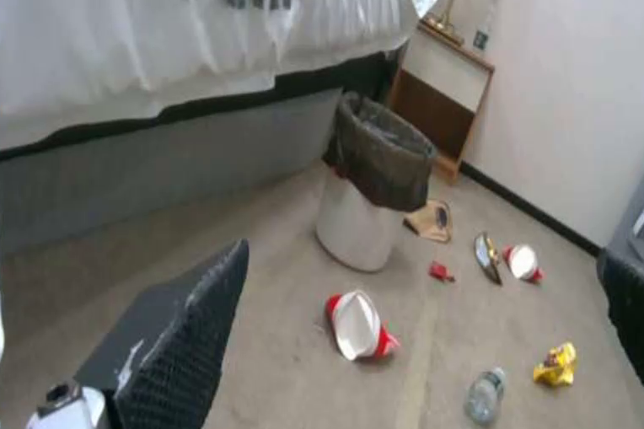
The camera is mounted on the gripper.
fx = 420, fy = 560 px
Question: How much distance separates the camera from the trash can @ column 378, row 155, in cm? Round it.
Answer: 89 centimetres

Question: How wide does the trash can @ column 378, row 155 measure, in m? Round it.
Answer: 0.24 metres

